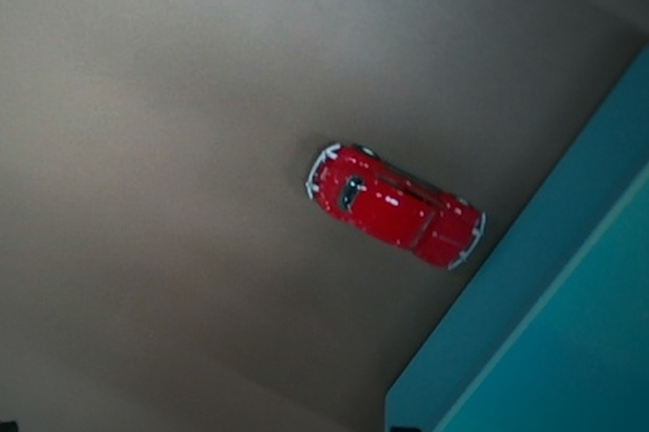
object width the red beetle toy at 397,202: 44 millimetres
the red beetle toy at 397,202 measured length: 113 millimetres
